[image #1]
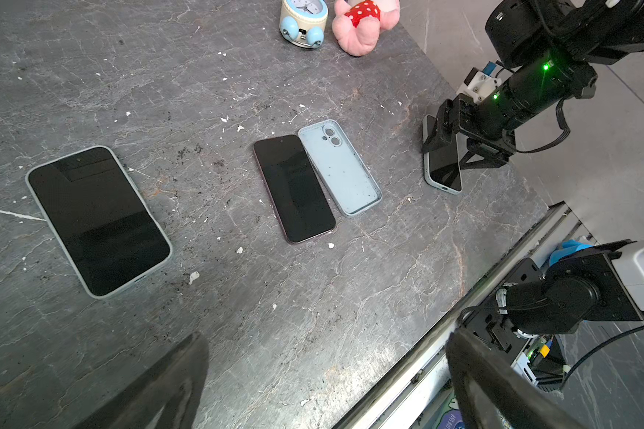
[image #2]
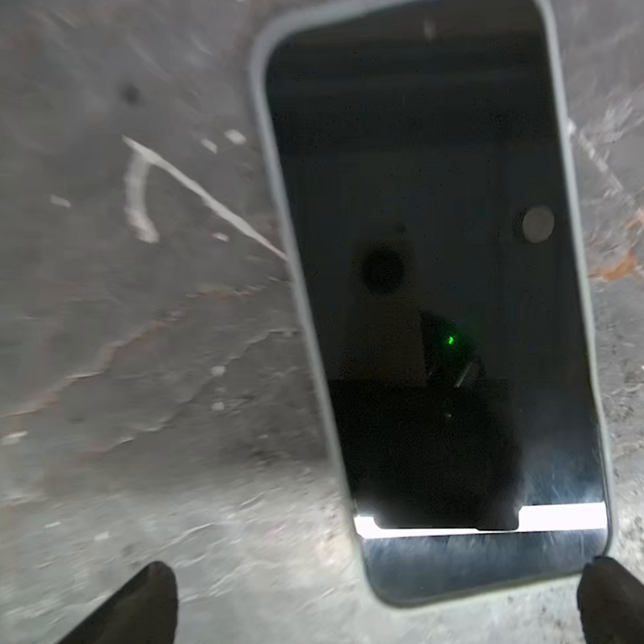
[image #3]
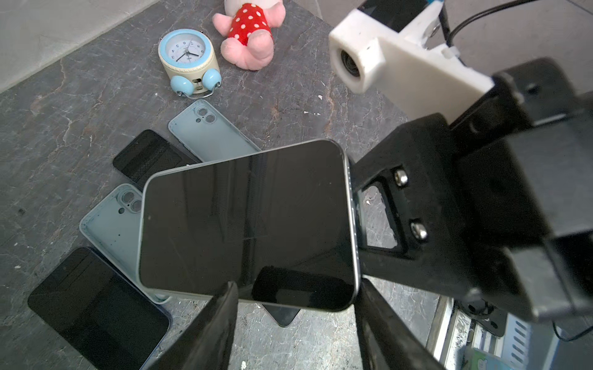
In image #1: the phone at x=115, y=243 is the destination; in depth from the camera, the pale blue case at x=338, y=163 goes closer
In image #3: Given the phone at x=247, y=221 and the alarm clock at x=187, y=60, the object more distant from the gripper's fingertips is the alarm clock.
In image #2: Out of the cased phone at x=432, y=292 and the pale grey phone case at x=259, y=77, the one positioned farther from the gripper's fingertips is the pale grey phone case.
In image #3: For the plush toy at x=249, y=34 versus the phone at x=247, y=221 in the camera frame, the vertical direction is up.
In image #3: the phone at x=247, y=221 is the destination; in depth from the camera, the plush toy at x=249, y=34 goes closer
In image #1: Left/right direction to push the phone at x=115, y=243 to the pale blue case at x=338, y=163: right.
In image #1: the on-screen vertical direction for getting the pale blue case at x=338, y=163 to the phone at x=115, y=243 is down
